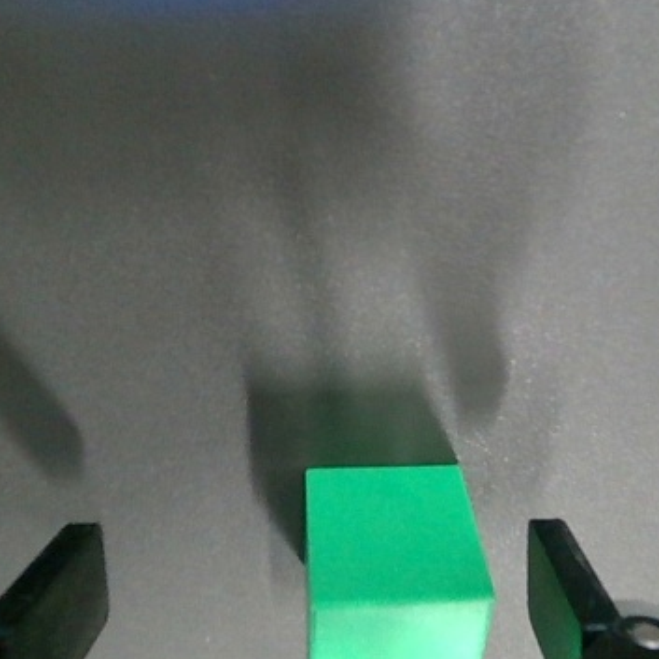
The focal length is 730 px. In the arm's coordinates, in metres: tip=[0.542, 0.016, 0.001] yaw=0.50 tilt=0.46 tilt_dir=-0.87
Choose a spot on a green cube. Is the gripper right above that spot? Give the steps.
Green cube: at (394, 605)
Going straight down, the gripper lands at: (318, 569)
Gap right in the image ≈ 0.013 m
Gap up in the image ≈ 0.020 m, after correcting for the viewing angle (in raw pixels, the point is below the landing spot)
Image right, in the arm's axes = (cos(yaw), sin(yaw)) = (cos(0.50), sin(0.50)) = (0.878, 0.479)
Image up, in the arm's axes = (-sin(yaw), cos(yaw)) = (-0.479, 0.878)
Move = gap right × image right + gap up × image up = 0.013 × (0.878, 0.479) + 0.020 × (-0.479, 0.878) = (0.002, 0.024) m
New position = tip + move = (0.542, 0.016) + (0.002, 0.024) = (0.544, 0.040) m
Length of the move = √(0.002² + 0.024²) = 0.024 m
Lined up (within 0.02 m)? 0.024 ≥ 0.02, so no
